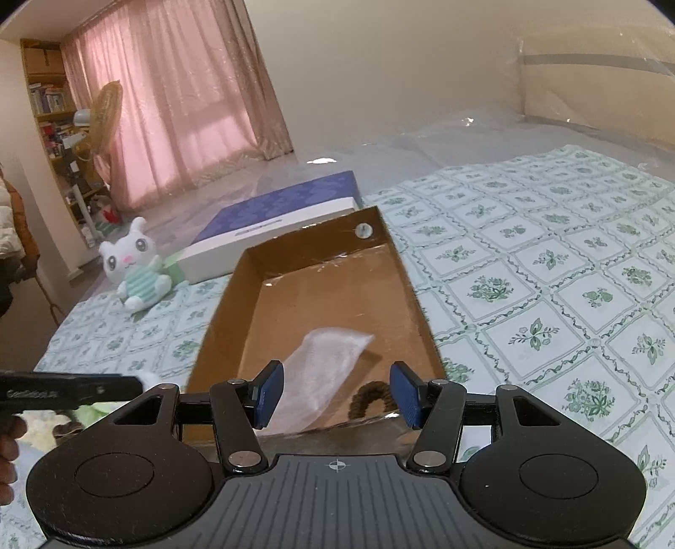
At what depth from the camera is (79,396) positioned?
0.447 feet

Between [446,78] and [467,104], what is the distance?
0.537ft

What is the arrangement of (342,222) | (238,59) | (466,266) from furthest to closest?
(238,59) > (342,222) > (466,266)

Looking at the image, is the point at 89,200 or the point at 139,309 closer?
the point at 139,309

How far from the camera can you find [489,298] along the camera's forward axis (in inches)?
12.54

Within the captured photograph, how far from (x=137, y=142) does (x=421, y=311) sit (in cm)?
232.0

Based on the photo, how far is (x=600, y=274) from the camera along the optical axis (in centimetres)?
28.3

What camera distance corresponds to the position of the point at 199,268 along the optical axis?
57.0 cm

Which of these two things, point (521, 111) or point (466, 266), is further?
point (521, 111)

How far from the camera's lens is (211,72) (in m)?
1.582

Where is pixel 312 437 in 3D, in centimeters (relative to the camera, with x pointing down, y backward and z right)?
(9.3, -18.9, -1.5)

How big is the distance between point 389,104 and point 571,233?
1125 millimetres

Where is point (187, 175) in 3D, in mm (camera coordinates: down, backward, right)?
(-796, -1882, -1001)

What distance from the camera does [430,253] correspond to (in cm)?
42.3

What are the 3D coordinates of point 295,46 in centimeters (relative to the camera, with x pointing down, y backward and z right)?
(-103.0, -102.2, -16.9)

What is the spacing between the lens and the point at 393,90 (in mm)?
1168

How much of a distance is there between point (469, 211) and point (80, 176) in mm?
1945

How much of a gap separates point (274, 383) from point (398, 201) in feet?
1.835

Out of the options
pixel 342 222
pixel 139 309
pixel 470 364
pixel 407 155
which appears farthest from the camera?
pixel 407 155

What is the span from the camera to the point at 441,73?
1.138 meters

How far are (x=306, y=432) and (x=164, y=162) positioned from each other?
7.362 ft

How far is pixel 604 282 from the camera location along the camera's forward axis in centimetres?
27.1

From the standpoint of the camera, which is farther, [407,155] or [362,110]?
[362,110]
